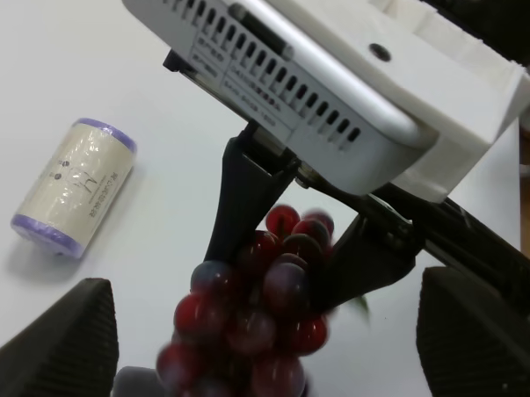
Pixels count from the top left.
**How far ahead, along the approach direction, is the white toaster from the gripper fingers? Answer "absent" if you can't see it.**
absent

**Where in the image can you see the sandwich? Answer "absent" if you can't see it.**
absent

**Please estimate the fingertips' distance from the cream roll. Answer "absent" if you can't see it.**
about 37.7 cm

